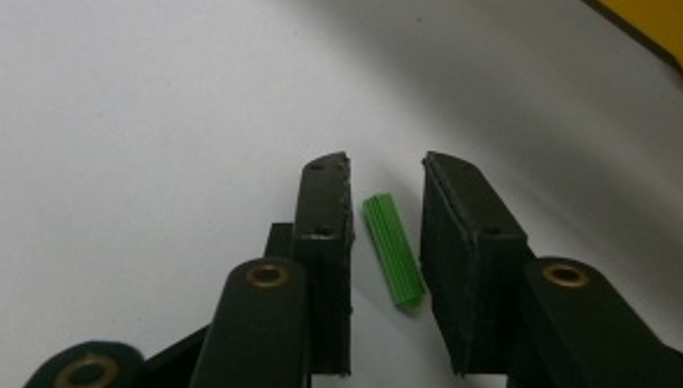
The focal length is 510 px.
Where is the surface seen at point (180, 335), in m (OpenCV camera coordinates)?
(-0.033, 0.029, 0.106)

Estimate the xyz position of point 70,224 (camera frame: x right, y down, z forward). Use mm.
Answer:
(-60, 7, 112)

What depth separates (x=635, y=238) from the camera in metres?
0.114

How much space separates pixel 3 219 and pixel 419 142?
3.78 inches

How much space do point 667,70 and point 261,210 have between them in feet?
0.363

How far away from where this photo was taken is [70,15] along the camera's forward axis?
130 millimetres

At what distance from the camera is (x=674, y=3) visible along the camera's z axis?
112 millimetres

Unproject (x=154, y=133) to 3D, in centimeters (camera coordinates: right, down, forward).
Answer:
(-4.5, -1.5, 12.0)

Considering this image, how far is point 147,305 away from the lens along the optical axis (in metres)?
0.107

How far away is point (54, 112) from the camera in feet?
0.397

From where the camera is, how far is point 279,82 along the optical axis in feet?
0.412

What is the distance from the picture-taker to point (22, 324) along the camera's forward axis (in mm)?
105

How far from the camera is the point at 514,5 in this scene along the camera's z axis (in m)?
0.135

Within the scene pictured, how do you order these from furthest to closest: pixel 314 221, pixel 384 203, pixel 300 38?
pixel 300 38 → pixel 384 203 → pixel 314 221

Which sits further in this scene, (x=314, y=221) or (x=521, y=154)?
(x=521, y=154)

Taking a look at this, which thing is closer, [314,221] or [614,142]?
[314,221]

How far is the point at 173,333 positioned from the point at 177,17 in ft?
0.263

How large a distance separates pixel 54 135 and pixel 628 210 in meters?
0.136

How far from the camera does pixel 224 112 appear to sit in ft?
0.401

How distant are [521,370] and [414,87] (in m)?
0.075

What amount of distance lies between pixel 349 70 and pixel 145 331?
7.6 centimetres

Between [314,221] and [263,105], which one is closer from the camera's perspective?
[314,221]

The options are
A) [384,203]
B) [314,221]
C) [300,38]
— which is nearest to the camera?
[314,221]
